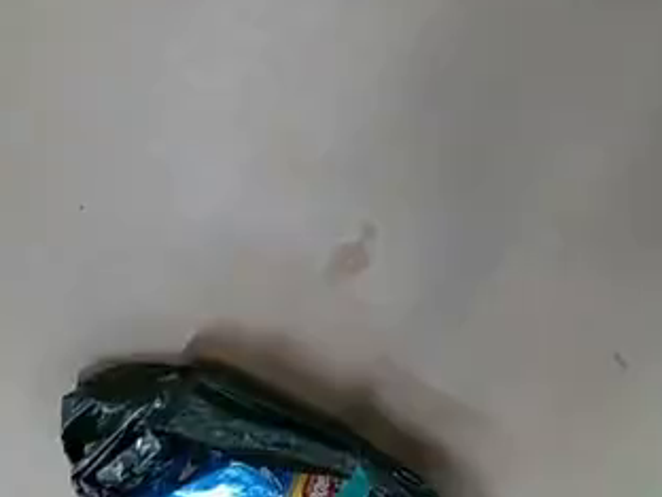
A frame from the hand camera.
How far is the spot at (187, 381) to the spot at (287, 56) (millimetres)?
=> It comes to 291 millimetres.
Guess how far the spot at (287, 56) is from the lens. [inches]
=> Roughly 18.7 inches.
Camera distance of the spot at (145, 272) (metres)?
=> Approximately 0.632 metres.
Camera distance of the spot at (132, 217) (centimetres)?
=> Estimated at 59.4 centimetres.
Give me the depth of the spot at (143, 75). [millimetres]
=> Approximately 509 millimetres.
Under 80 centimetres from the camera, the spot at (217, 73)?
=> Yep
